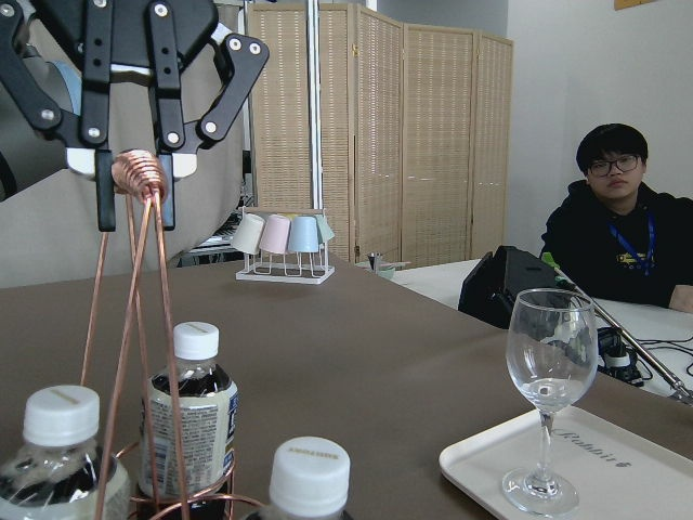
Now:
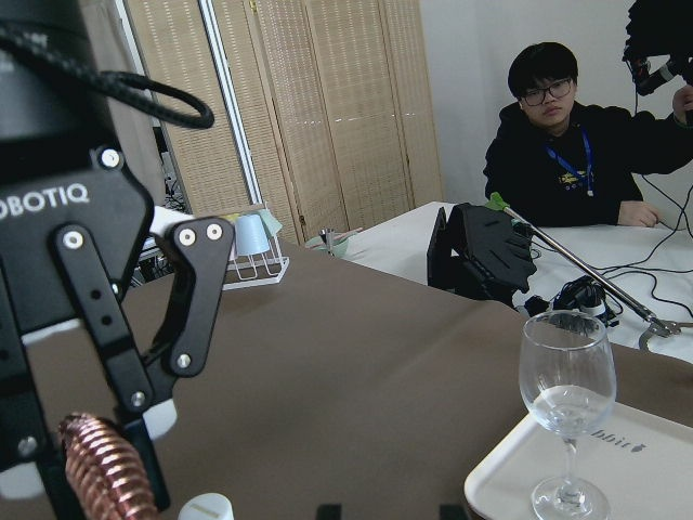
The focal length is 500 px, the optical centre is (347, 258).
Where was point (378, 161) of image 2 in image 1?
[442, 215]
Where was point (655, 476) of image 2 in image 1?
[633, 488]
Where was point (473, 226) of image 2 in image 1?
[514, 267]
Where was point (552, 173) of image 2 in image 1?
[612, 252]
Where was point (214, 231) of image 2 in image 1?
[255, 47]
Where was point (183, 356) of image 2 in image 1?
[210, 123]
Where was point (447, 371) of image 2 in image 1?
[454, 373]
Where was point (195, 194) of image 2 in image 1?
[265, 205]
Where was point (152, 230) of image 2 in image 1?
[213, 37]
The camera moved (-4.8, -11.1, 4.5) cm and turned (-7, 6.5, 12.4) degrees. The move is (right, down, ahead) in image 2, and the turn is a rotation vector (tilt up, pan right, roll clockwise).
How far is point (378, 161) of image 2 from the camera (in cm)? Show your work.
In image 1: (442, 215)
Lens distortion: small
Without the rotation = (442, 215) rotated by (7, -6.5, -12.4) degrees = (368, 140)
Parallax in y = 140 - 161 = -21 px
Pixels from centre = 140 - 258 = -118 px
Depth = (focal length × move down - pixels from centre × move ahead) / parallax = (500 × (-11.1) - (-118) × 4.5) / (-21) = (-5550 - (-531)) / (-21) = -5019 / (-21) = 239.0 cm
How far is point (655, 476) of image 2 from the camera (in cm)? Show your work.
In image 1: (633, 488)
Lens distortion: small
Without the rotation = (633, 488) rotated by (7, -6.5, -12.4) degrees = (585, 354)
Parallax in y = 354 - 476 = -122 px
Pixels from centre = 354 - 258 = 96 px
Depth = (focal length × move down - pixels from centre × move ahead) / parallax = (500 × (-11.1) - 96 × 4.5) / (-122) = (-5550 - 432) / (-122) = -5982 / (-122) = 49.0 cm
